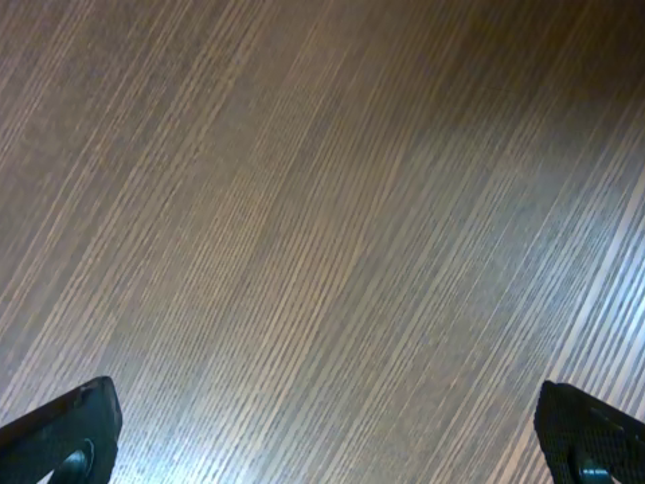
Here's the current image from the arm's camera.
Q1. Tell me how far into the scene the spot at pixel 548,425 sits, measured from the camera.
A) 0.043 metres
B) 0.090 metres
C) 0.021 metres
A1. B

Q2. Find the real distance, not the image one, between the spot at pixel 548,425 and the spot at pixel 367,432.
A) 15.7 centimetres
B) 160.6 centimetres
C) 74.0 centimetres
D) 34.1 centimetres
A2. A

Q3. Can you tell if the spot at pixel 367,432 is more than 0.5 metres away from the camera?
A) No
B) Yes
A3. A

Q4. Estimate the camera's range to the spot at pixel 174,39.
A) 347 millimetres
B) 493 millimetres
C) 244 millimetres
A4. C

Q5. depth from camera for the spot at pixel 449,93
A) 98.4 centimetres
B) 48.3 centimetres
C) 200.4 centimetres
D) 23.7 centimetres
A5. D

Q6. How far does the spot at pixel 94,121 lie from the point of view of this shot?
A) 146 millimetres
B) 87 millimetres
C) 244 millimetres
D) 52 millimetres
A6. C

